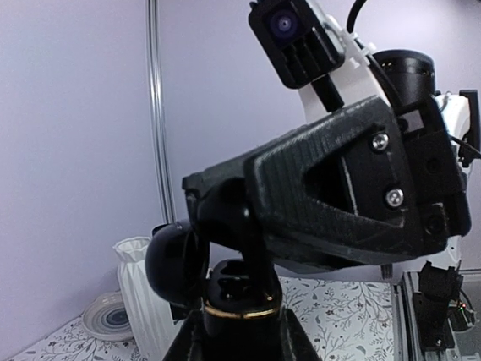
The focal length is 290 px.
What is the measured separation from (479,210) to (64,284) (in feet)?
3.478

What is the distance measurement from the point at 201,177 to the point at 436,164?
91 mm

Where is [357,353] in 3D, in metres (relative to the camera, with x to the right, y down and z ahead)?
(0.215, 0.319, 0.438)

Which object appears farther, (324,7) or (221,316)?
(324,7)

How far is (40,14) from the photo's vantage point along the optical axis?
1.596 ft

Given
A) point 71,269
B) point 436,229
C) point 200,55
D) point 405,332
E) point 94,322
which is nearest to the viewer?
point 436,229

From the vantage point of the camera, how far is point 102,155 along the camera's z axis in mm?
709

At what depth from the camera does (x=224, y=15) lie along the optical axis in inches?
29.37

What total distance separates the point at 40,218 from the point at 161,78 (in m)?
0.569

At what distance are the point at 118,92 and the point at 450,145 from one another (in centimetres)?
82.4

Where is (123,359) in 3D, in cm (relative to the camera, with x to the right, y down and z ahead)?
(-23.1, 35.4, 46.1)

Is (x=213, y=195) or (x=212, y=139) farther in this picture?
(x=212, y=139)

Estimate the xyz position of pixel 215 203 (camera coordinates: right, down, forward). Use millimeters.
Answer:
(-6, 5, 67)

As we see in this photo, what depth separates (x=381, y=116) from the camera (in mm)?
96

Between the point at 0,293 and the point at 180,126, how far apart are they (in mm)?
683

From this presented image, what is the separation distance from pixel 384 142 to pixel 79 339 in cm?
68.9

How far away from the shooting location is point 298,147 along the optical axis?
2.66 inches

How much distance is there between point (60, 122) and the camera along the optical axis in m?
0.583

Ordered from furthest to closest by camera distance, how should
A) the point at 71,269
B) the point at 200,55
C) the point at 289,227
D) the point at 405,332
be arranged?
the point at 200,55
the point at 71,269
the point at 405,332
the point at 289,227

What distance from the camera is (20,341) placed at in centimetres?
43.8

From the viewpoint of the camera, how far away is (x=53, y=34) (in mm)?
532

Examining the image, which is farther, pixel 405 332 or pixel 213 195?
pixel 405 332

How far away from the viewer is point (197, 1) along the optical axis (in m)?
0.770
